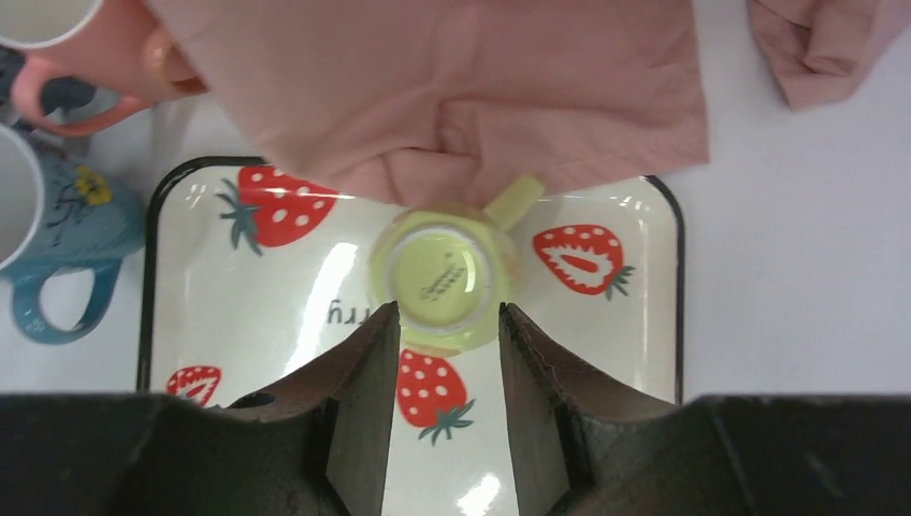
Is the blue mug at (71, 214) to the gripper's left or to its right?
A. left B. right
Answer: A
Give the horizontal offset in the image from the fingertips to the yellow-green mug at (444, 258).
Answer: Left by 0.2 centimeters
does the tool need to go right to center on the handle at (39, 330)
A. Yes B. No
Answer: B
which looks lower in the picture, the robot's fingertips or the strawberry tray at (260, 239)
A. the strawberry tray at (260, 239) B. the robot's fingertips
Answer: B
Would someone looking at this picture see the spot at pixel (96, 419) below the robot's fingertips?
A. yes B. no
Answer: A
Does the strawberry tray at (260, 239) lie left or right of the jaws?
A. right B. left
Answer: B
